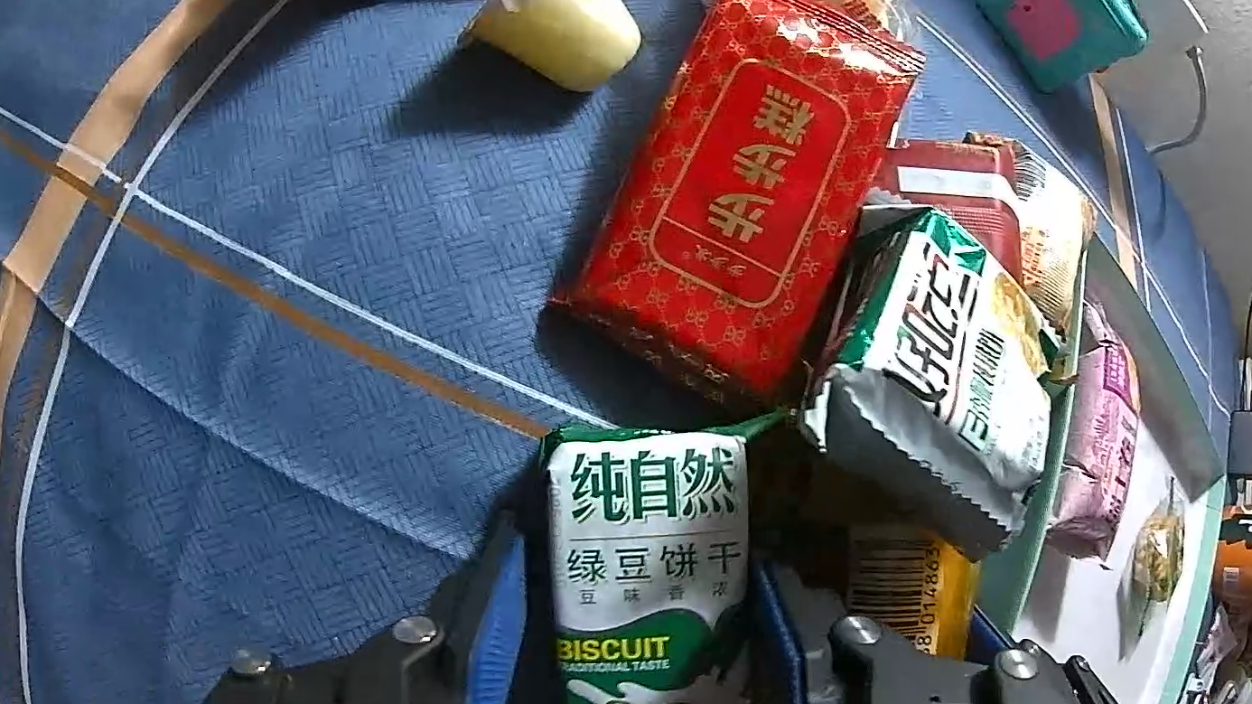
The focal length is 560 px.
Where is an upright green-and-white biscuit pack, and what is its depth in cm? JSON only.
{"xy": [651, 577], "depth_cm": 10.4}
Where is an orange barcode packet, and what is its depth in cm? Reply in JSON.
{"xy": [904, 577], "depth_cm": 10.7}
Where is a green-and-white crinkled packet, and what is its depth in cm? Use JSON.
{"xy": [940, 361], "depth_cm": 9.2}
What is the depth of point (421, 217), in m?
0.13
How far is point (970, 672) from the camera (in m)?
0.07
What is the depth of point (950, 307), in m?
0.10
